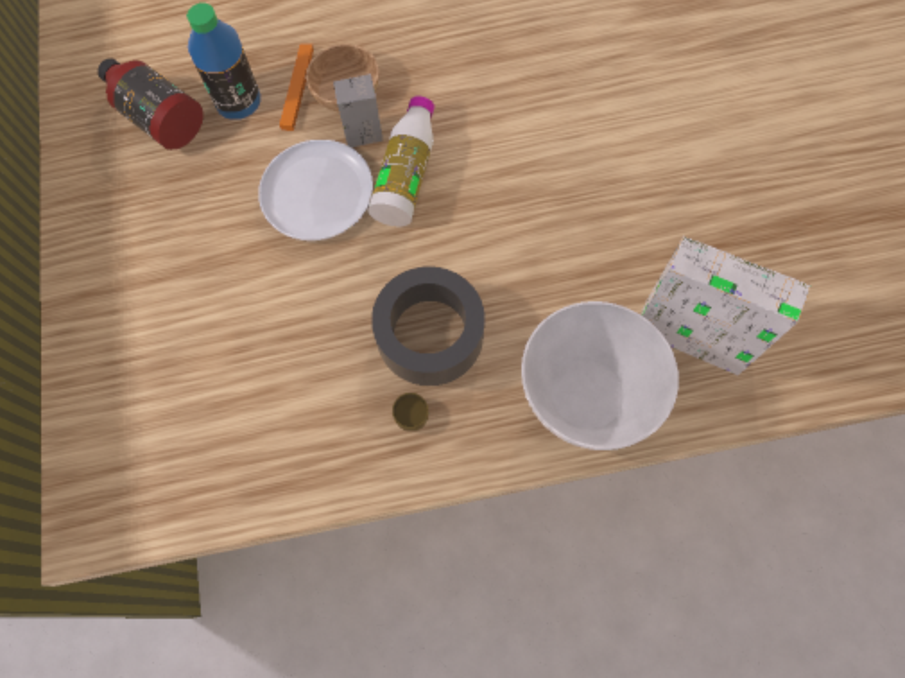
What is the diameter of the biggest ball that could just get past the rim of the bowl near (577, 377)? 137 mm
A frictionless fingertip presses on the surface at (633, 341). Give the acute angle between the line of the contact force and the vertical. 66 deg
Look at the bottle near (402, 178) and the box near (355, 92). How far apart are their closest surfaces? 14 mm
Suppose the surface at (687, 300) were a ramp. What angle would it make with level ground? 90 deg
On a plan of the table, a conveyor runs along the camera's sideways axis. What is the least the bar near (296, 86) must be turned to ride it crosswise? 10 deg
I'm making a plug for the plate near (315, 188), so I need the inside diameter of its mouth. 128 mm
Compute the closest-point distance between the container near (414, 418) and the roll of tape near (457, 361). 14 mm
